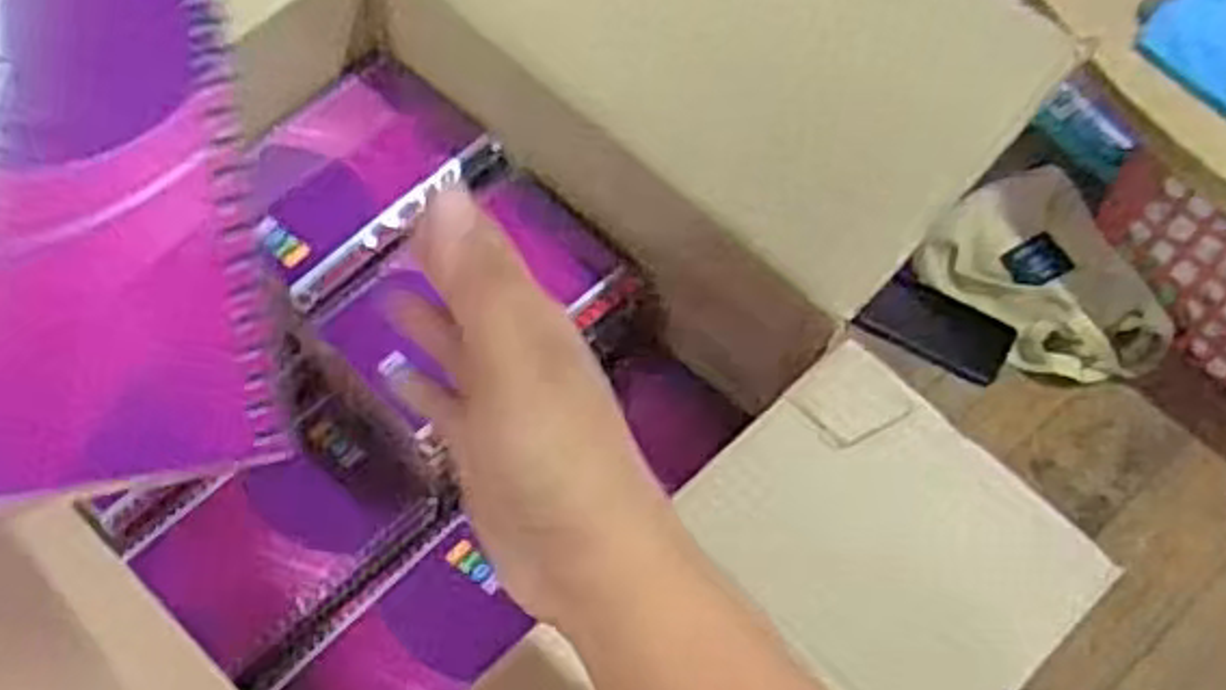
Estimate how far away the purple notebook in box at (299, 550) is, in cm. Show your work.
Edge pixels: (223, 673), (428, 498)
Actual size ≈ 13.2 cm
Size in pixels = √((428 − 223)² + (673 − 498)²) = 270 px
Focal length ≈ 1210 px
Distance = focal length × actual size / size in pixels = 1210 × 13.2 / 270 = 59.2 cm
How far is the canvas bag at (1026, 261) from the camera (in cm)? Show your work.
Edge pixels: (988, 180), (1133, 379)
Actual size ≈ 25.0 cm
Size in pixels = √((1133 − 988)² + (379 − 180)²) = 246 px
Distance = focal length × actual size / size in pixels = 1210 × 25.0 / 246 = 123.0 cm
